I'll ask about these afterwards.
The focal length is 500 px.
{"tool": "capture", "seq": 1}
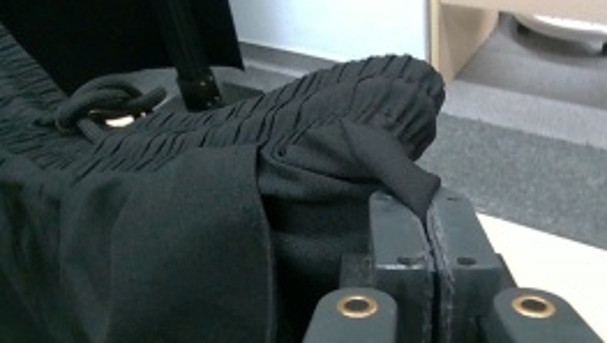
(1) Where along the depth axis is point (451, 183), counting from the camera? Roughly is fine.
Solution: 1.3m
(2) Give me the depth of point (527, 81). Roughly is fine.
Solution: 1.6m
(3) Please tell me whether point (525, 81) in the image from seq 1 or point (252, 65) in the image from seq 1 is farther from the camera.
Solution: point (252, 65) in the image from seq 1
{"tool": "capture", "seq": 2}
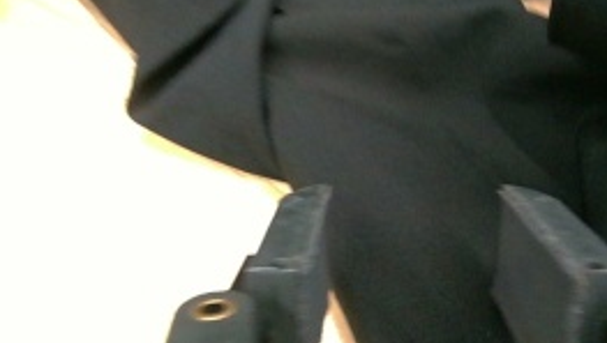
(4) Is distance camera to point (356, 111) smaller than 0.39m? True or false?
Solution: true
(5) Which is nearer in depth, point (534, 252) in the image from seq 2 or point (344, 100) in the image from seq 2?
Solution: point (534, 252) in the image from seq 2
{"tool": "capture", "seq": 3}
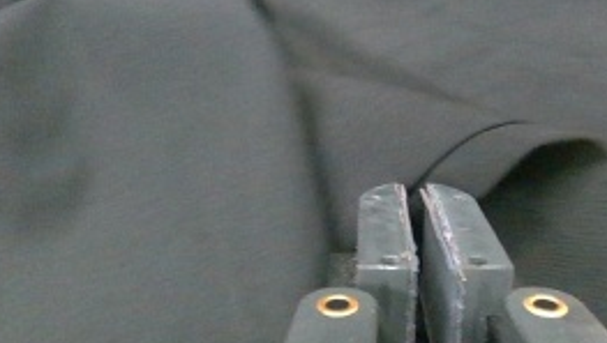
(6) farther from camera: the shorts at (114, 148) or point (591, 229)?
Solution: the shorts at (114, 148)
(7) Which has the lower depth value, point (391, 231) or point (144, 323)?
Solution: point (391, 231)
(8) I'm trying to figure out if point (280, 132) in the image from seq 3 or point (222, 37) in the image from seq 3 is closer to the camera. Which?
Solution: point (280, 132) in the image from seq 3
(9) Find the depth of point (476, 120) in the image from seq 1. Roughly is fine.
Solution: 1.5m
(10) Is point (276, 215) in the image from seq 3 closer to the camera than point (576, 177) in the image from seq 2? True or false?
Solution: true
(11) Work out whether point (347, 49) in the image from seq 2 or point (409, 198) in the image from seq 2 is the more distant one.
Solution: point (347, 49) in the image from seq 2
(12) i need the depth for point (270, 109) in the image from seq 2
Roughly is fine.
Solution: 0.2m
